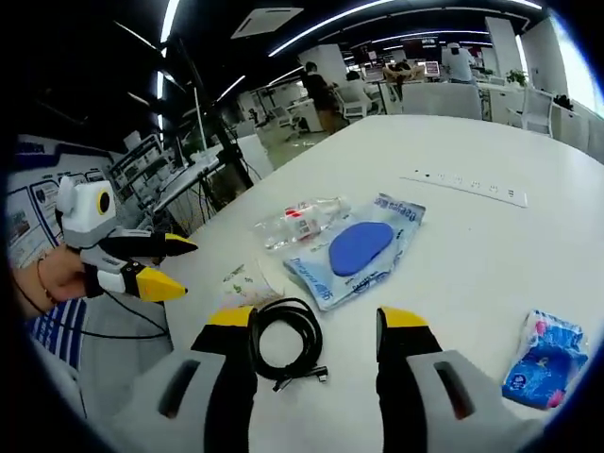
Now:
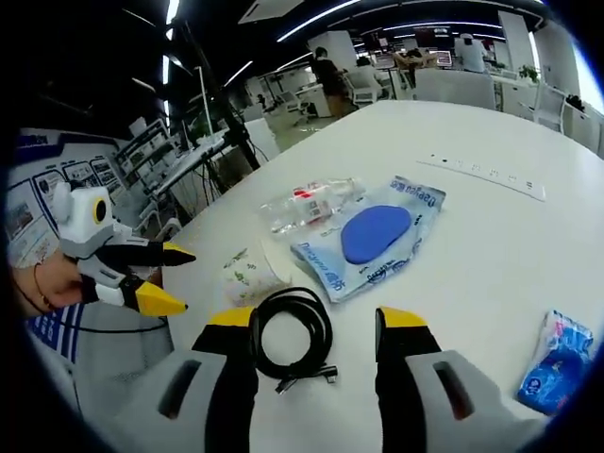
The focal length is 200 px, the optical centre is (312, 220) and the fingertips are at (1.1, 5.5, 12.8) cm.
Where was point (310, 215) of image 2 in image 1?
[300, 232]
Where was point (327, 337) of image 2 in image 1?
[317, 341]
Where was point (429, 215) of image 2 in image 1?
[410, 229]
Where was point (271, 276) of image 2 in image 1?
[266, 289]
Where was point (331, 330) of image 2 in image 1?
[321, 335]
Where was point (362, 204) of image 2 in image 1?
[348, 221]
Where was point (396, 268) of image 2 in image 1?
[379, 279]
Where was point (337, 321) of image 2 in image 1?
[326, 327]
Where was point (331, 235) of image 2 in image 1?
[320, 250]
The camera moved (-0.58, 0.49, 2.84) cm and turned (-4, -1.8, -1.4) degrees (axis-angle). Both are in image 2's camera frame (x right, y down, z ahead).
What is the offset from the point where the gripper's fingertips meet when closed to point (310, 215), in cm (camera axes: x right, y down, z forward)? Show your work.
Match in image 1: (300, 232)
Lens distortion: small
With the camera's turn undone = (300, 232) rotated by (4, 1.8, 1.4) degrees = (306, 218)
Disparity in x = 306 − 310 = -4 px, too small to triangulate
Depth ≈ 30.9 cm
Right of the camera = (x − centre x) × depth / focal length = (310 − 312) × 30.9 / 200 = -0.3 cm
Down from the camera = (y − centre y) × depth / focal length = (215 − 220) × 30.9 / 200 = -0.8 cm
From the fingertips = (right, down, depth) − fingertips = (-0.3, -0.8, 30.9) − (1.1, 5.5, 12.8) = (-1.4, -6.3, 18.1) cm
Between the fingers? no
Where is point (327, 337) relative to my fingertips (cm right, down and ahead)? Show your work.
Match in image 1: (317, 341)
Lens distortion: too large to triangulate
Depth ≈ 17.6 cm
Right of the camera ≈ 1.4 cm
Down from the camera ≈ 11.8 cm
From the fingertips = (right, down, depth) − fingertips = (1.4, 11.8, 17.6) − (1.1, 5.5, 12.8) = (0.3, 6.3, 4.8) cm
Between the fingers? no
